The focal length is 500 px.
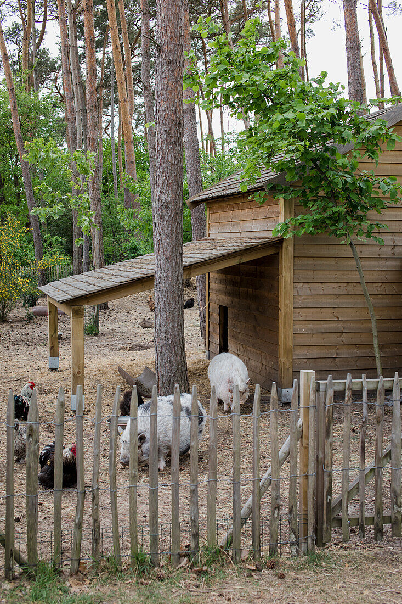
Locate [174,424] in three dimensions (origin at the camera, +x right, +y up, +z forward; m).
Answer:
(-0.18, -0.85, 3.49)

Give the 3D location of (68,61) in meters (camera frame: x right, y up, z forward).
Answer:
(-4.90, 8.85, 18.59)

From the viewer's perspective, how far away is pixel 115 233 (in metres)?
24.1

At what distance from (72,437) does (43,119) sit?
25267 mm

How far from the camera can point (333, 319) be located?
845 cm

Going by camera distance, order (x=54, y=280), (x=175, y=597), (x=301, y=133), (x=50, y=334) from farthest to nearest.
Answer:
(x=54, y=280) → (x=50, y=334) → (x=301, y=133) → (x=175, y=597)

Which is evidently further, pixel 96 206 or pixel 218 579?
pixel 96 206

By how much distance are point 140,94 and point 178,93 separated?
28.9 meters

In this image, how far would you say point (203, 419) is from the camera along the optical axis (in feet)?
19.4

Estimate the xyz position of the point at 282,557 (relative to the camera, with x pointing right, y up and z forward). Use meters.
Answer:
(0.58, -1.82, 3.61)

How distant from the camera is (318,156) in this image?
22.1 feet

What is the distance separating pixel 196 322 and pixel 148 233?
352 centimetres

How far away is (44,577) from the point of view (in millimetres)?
3254

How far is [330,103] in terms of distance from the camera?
6.60 metres

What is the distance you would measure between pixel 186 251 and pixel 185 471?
435 centimetres

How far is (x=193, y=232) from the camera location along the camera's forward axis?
13.2m

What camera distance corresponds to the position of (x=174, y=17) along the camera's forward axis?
6422 millimetres

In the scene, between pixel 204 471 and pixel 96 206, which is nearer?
pixel 204 471

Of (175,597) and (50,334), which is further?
(50,334)

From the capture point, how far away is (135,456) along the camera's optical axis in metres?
3.56

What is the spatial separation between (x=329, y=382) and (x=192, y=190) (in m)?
10.1

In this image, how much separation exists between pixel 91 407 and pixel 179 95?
4.74 meters

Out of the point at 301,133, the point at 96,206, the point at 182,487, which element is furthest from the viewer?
the point at 96,206
